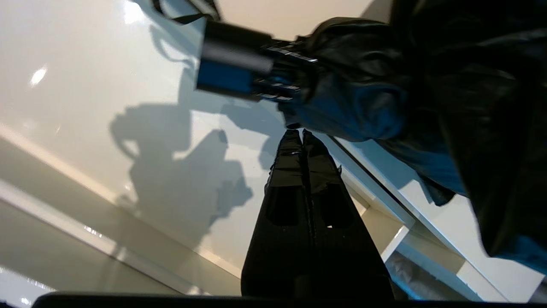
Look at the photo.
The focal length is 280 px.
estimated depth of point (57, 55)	9.3 in
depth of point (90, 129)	9.9 in
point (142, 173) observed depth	10.7 in
